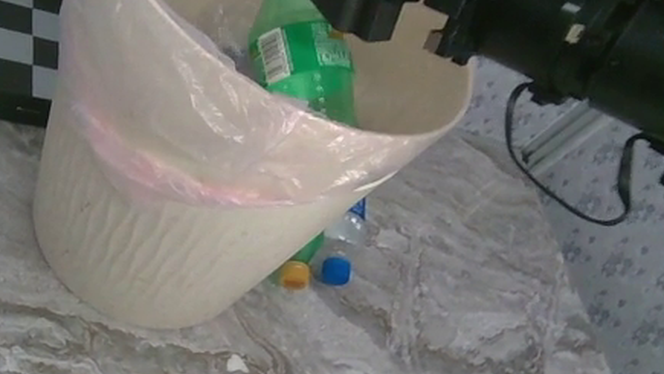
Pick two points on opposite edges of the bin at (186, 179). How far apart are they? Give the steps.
Actual span: about 23.0 cm
Edge pixels: (58, 83), (444, 132)
Span in pixels = sqrt((444 - 58)^2 + (132 - 83)^2) = 389 px
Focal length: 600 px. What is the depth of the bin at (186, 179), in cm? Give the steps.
Distance from the camera = focal length * actual span / span in pixels = 600 * 23.0 / 389 = 35.5 cm
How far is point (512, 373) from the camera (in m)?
0.73
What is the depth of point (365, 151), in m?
0.31
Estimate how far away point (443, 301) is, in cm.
73.5
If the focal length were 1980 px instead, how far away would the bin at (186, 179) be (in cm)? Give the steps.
Distance from the camera = focal length * actual span / span in pixels = 1980 * 23.0 / 389 = 117.1 cm
